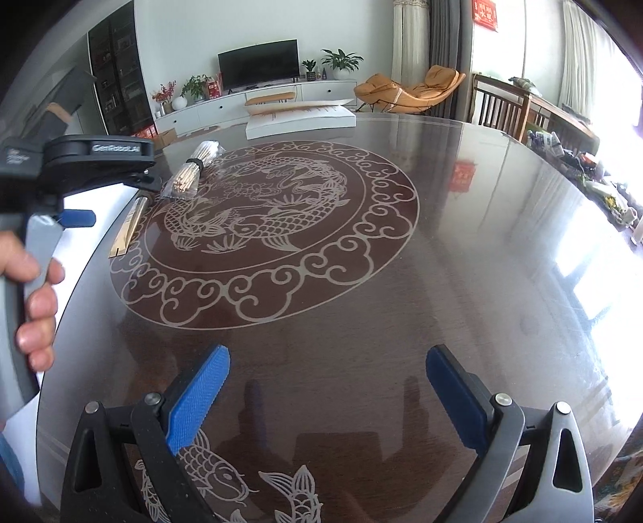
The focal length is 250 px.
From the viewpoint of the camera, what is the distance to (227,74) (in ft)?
6.358

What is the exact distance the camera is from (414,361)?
0.118 m

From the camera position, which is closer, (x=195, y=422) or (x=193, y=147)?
(x=195, y=422)

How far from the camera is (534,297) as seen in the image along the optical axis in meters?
0.136

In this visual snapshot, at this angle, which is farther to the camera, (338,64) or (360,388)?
(338,64)

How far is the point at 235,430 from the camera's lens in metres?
0.097

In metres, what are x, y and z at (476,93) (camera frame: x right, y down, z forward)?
(1.409, -1.686, 1.515)

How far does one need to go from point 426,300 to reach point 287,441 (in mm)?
111

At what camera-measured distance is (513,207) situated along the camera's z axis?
21.4 cm

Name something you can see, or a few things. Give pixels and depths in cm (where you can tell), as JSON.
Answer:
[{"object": "tube", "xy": [130, 225], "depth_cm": 20.7}, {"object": "cluttered sideboard", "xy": [563, 133]}]

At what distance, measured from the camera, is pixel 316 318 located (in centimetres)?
13.9

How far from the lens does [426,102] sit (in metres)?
1.558

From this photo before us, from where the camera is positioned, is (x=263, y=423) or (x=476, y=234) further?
(x=476, y=234)

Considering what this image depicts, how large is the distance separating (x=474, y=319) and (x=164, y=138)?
305.3 centimetres

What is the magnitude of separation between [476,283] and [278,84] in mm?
2983

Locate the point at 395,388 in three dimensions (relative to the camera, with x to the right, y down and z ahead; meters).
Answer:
(0.035, 0.056, 0.110)

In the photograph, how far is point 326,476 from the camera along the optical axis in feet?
0.272

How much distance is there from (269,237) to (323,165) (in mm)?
133
